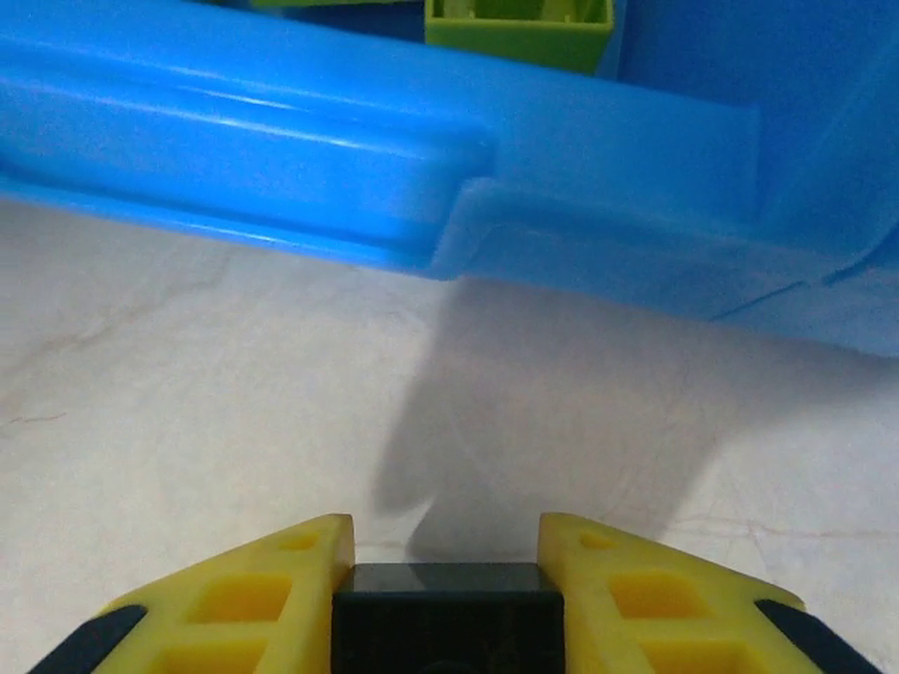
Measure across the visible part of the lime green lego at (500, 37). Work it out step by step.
True size ~ 3.2 cm
Opposite edges: (426, 37), (610, 37)
Size in pixels = 610 - 426 = 184 px
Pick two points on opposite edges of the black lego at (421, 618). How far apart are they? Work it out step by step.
True size ~ 3.0 cm
Opposite edges: (333, 618), (562, 618)
Size in pixels = 562 - 333 = 229 px
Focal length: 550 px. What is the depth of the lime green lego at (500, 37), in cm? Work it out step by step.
Depth = focal length * true size / size in pixels = 550 * 3.2 / 184 = 9.6 cm
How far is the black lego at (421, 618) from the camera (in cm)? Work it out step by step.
Depth = focal length * true size / size in pixels = 550 * 3.0 / 229 = 7.2 cm
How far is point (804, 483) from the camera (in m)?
0.11
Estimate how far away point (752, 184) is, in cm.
5.5
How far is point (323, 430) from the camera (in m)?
0.10
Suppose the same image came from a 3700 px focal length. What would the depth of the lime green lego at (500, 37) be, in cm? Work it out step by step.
Depth = focal length * true size / size in pixels = 3700 * 3.2 / 184 = 64.3 cm
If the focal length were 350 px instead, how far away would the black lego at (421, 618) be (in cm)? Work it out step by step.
Depth = focal length * true size / size in pixels = 350 * 3.0 / 229 = 4.6 cm
